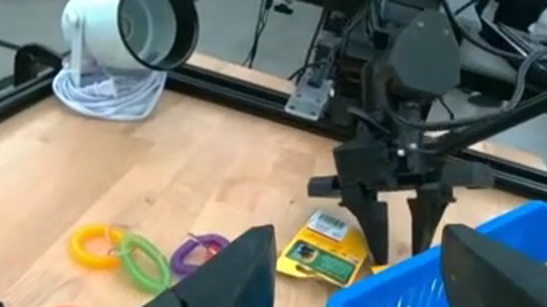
more remote of the spot at [202, 117] and the spot at [112, 229] = The spot at [202, 117].
est. distance the spot at [259, 147] to the spot at [125, 245] = 26.6 centimeters.
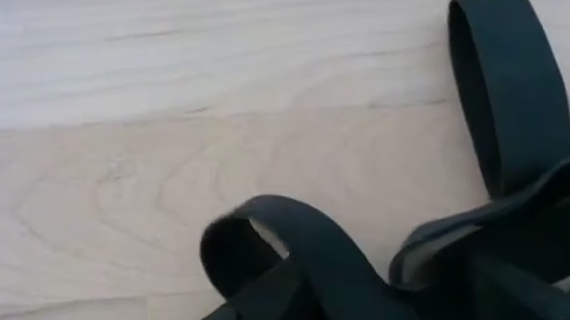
more remote of the spot at [487, 259] and the spot at [67, 74] = The spot at [67, 74].
est. distance the spot at [60, 225] to the spot at [487, 259] = 10.4 centimeters.
